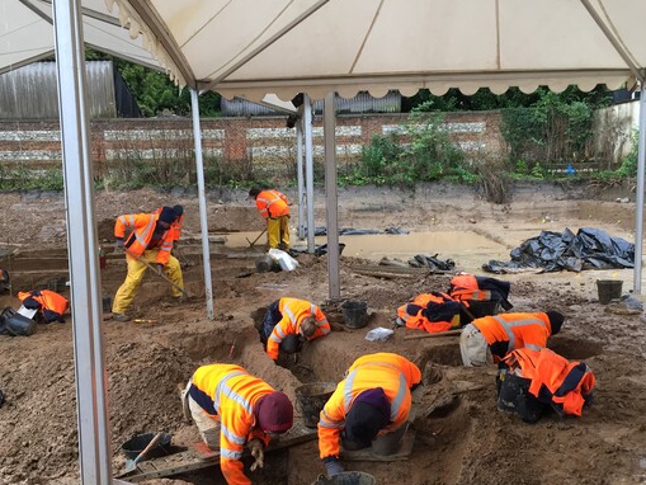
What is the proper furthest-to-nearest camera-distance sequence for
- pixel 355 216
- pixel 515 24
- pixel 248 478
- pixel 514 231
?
pixel 355 216
pixel 514 231
pixel 515 24
pixel 248 478

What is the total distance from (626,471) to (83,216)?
3049 millimetres

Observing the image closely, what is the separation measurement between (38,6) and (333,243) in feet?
15.6

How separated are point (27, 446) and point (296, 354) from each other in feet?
8.84

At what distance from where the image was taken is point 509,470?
3267mm

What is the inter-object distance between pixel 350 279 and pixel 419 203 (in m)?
10.7

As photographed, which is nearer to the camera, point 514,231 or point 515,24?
point 515,24

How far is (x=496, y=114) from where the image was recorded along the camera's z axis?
20.6 metres

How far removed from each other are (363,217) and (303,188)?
14.7 ft

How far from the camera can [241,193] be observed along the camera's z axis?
63.5ft

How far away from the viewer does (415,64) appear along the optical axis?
21.7 feet

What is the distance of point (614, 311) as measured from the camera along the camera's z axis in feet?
21.6

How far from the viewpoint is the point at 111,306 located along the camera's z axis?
8.10m

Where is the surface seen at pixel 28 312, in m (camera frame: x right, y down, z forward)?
(-3.41, 0.82, 7.00)

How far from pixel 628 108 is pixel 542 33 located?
14.5 meters

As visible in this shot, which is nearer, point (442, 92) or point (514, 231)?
point (442, 92)

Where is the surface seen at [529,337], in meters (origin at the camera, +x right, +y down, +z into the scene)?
(1.68, 0.77, 4.82)

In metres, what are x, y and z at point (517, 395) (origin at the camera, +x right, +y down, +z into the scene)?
(1.28, 1.01, 3.91)

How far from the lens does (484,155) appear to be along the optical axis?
20.2 m

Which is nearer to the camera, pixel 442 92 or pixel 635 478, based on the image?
pixel 635 478

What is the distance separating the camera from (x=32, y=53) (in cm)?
969

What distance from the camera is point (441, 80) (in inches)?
268

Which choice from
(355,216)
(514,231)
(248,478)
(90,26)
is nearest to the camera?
(248,478)
